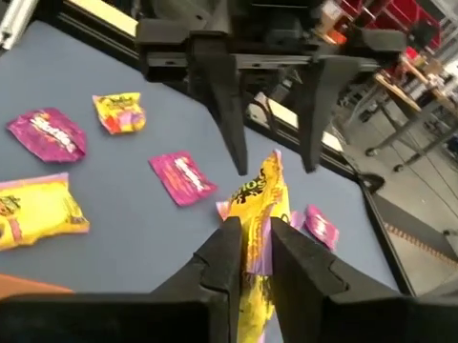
Is more or less of the magenta packet at pixel column 52, row 137 found on the photo's left half than on its right half?
=> more
In a vertically flipped version of this photo, is the magenta packet at pixel column 52, row 137 on the left or right?
=> left
